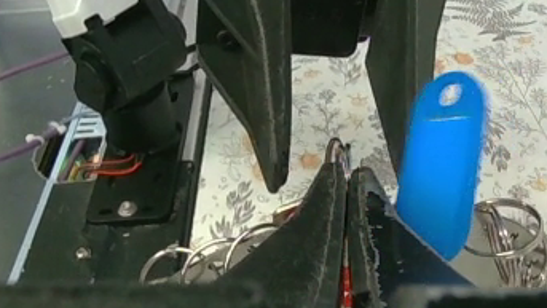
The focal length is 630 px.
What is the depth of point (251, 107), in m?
0.189
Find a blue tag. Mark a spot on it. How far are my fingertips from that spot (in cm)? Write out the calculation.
Where the fingertips would meet: pixel (348, 181), depth: about 14.9 cm
Blue tag: pixel (439, 174), depth: about 14.3 cm
Ahead = object depth - fingertip depth = 14.3 - 14.9 = -0.6 cm
Right of the fingertips: about 2.1 cm
Down from the fingertips: about -0.2 cm
Straight-line distance = sqrt(ahead^2 + right^2 + down^2) = sqrt((-0.6)^2 + 2.1^2 + (-0.2)^2) = 2.2 cm
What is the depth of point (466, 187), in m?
0.144
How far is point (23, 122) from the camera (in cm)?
62.0
